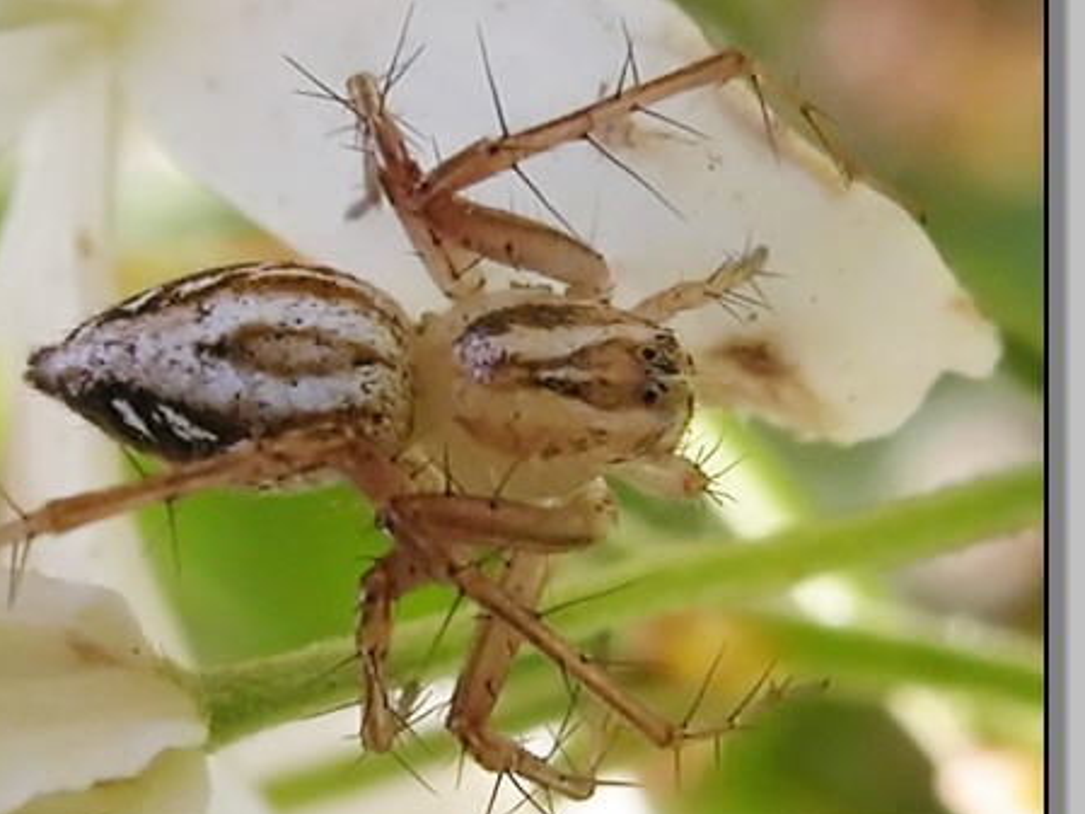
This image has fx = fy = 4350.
The distance from the camera to the white flower at (194, 71) is 2.2 inches.
